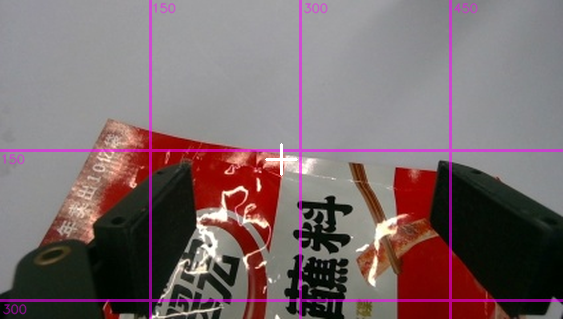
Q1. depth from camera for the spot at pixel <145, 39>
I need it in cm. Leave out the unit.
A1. 21.5

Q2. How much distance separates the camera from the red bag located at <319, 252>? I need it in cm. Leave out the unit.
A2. 13.2

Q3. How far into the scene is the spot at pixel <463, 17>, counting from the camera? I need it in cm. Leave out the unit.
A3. 21.2

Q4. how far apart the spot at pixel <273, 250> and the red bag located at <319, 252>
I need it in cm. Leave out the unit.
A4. 2.2

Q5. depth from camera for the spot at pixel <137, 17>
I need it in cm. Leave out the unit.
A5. 22.6

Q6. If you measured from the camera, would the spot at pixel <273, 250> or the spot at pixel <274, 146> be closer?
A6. spot at pixel <273, 250>

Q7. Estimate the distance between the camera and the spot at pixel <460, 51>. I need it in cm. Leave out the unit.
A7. 19.7

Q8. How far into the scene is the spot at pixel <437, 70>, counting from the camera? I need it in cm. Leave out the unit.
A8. 19.0

